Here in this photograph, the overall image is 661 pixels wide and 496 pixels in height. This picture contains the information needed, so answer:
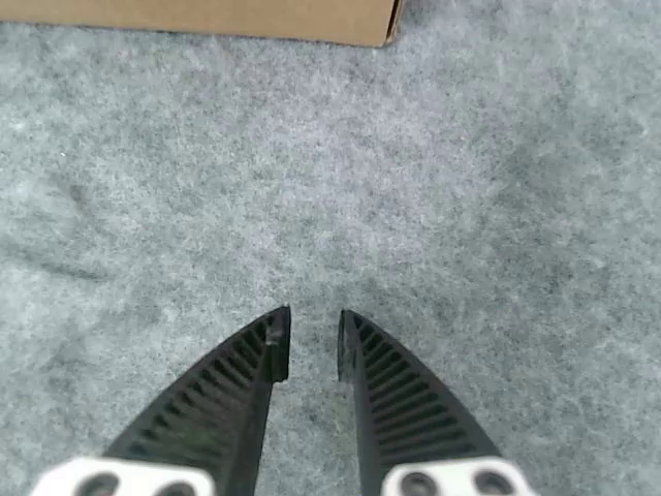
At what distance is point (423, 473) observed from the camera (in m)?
0.075

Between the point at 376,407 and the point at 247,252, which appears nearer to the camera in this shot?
the point at 376,407

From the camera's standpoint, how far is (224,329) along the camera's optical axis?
147mm

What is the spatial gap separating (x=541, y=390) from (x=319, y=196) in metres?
0.094

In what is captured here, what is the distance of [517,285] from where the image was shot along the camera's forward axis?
15.2cm

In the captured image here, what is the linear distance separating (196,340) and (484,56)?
0.138m

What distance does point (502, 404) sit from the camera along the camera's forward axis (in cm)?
14.5

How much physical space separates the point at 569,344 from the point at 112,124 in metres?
0.167

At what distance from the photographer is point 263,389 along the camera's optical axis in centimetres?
10.3

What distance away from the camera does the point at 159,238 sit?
5.96 inches

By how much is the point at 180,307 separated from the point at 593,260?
0.442 ft

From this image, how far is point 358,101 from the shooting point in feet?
0.533

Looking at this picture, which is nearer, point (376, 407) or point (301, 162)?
point (376, 407)

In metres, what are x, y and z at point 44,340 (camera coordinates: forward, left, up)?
(0.144, 0.091, -0.028)

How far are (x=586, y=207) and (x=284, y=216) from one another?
101 millimetres

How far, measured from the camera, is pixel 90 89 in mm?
161

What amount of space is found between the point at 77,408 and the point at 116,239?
53mm

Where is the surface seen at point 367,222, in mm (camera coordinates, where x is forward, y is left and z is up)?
(154, -9, 9)

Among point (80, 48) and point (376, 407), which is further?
point (80, 48)

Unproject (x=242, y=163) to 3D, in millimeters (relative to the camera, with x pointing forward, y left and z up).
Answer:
(157, 33, 29)

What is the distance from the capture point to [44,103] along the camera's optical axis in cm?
16.0
